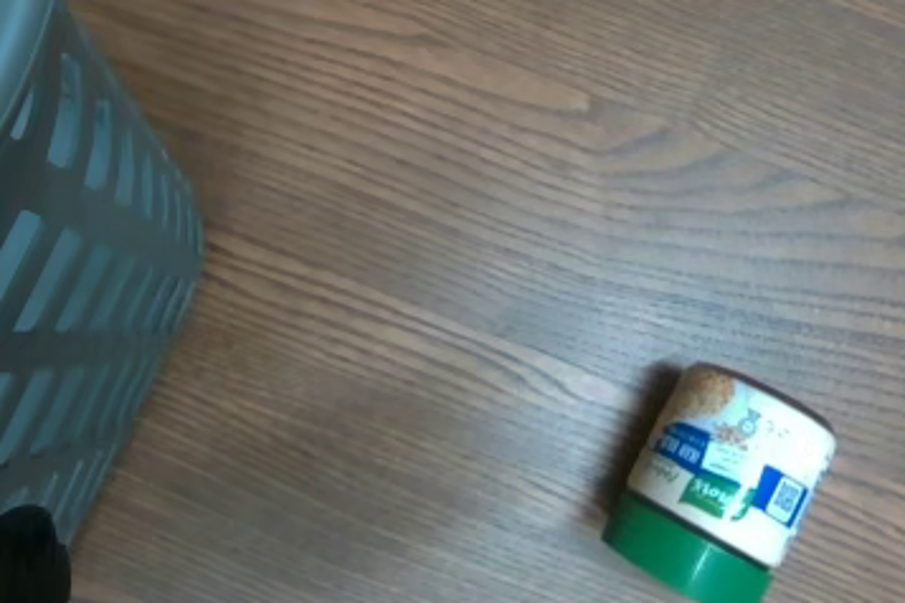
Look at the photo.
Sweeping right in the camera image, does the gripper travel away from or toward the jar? toward
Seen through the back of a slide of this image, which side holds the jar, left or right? left
